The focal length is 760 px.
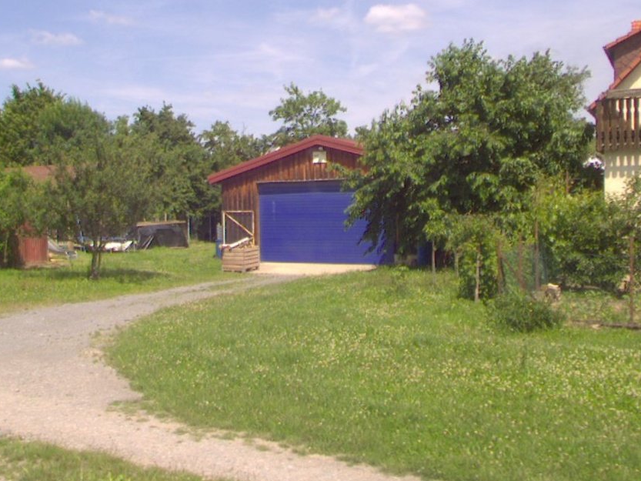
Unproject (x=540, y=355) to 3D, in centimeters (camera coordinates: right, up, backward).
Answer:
(270, -137, -973)

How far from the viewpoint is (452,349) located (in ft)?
33.3

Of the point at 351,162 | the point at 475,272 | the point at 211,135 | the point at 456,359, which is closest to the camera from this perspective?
the point at 456,359

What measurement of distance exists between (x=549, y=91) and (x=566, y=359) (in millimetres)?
14956

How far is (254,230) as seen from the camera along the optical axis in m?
31.7

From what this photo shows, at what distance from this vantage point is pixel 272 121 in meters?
62.7

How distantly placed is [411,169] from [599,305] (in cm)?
921

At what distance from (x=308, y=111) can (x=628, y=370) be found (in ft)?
187

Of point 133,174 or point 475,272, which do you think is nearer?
point 475,272

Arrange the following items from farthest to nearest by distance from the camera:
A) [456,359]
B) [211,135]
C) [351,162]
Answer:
[211,135], [351,162], [456,359]

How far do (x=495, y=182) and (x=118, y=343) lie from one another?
13.2 meters

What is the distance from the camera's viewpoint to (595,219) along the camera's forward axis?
17578 mm

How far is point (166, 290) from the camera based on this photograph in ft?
69.1

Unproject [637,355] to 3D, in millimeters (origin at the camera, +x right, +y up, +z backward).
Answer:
(3990, -1401, -10066)

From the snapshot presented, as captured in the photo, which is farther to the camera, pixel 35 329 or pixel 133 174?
pixel 133 174

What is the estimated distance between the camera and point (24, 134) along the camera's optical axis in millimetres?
54831

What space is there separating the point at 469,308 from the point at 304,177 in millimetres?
17561

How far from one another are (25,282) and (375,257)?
14597mm

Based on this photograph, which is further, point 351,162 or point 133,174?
point 351,162

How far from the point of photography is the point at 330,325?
40.2 ft

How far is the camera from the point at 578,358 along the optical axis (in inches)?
372

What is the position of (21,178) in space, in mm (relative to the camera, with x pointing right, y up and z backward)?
(-8434, 1680, -20588)

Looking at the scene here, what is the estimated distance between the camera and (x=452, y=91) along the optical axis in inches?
958
